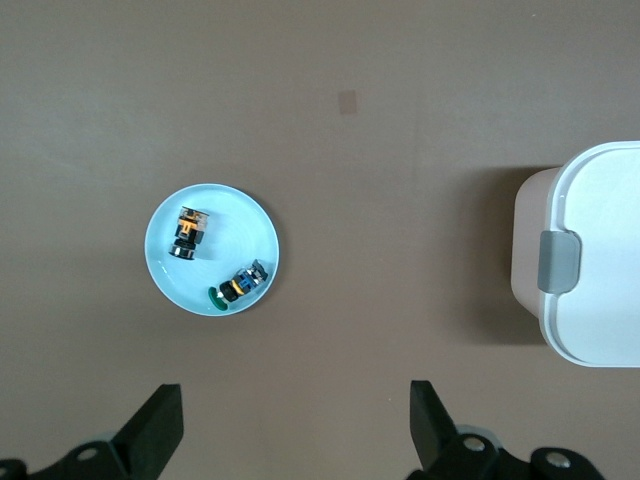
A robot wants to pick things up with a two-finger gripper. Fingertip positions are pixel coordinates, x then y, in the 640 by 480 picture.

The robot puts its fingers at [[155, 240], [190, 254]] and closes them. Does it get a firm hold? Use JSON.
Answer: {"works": false, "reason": "finger_hits_object"}

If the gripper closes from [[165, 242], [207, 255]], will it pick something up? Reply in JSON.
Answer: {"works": true}

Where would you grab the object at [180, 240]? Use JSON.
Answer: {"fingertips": [[174, 226], [210, 239]]}

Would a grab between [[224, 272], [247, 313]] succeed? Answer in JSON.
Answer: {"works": true}

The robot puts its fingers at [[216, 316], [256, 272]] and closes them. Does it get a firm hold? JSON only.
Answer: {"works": false, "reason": "finger_hits_object"}

